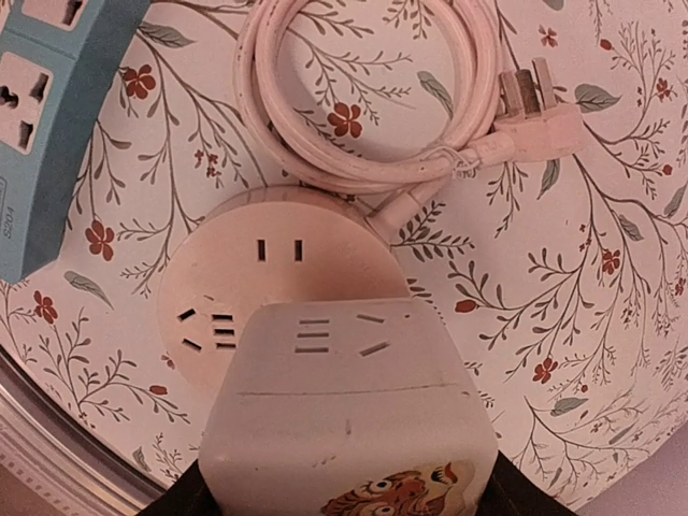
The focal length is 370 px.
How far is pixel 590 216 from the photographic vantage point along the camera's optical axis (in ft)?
0.523

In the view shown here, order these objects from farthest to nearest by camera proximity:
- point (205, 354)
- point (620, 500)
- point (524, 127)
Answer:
1. point (620, 500)
2. point (205, 354)
3. point (524, 127)

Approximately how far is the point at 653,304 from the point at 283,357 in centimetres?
24.5

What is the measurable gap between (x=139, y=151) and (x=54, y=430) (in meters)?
0.220

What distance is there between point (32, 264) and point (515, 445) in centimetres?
30.4

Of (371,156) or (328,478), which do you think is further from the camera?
(371,156)

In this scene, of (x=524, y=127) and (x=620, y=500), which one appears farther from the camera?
(x=620, y=500)

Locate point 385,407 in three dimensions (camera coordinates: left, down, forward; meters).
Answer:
(-0.007, 0.028, 0.064)

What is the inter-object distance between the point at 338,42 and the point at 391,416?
129 millimetres

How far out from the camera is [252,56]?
0.121 metres

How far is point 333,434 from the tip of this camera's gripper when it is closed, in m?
0.041

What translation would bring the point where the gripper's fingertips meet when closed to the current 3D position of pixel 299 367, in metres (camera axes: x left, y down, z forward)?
(0.011, -0.029, -0.017)

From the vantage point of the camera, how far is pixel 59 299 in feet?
0.499

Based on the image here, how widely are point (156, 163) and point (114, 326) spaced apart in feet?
0.286

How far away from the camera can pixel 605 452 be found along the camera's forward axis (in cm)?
24.1

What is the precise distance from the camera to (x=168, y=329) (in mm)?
130

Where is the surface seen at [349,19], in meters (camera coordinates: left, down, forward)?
(-0.002, -0.092, 0.123)

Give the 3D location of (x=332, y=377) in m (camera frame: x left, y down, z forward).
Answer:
(0.003, 0.025, 0.072)

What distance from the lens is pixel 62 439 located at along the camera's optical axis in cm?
19.0

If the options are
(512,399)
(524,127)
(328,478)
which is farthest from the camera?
(512,399)

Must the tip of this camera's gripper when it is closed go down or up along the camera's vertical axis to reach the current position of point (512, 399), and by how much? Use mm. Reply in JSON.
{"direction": "down", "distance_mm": 35}

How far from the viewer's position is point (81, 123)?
4.54 inches

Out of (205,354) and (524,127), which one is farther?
(205,354)

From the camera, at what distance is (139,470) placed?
20.0 cm

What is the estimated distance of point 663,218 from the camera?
6.45 inches

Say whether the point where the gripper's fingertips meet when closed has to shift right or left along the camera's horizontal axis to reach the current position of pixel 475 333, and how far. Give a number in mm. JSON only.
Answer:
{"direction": "right", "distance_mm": 65}

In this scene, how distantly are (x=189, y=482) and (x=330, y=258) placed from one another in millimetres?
83
